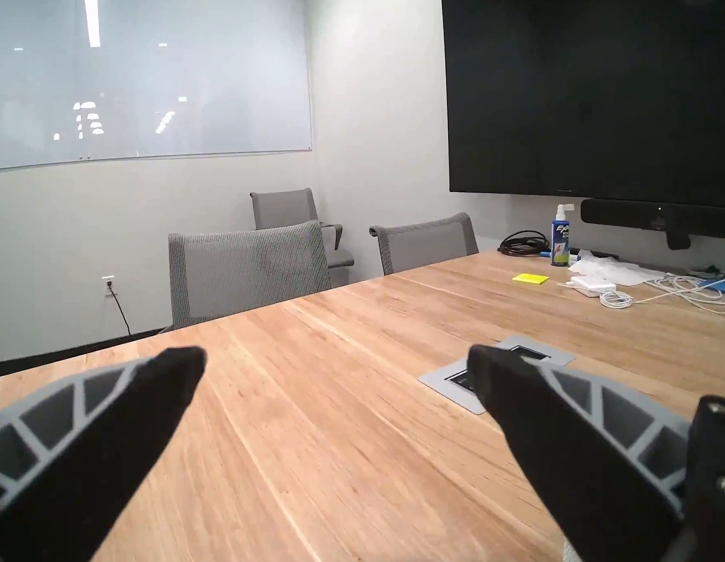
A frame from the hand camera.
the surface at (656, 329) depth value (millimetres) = 726
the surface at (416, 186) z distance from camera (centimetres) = 196
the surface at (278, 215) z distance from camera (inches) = 101
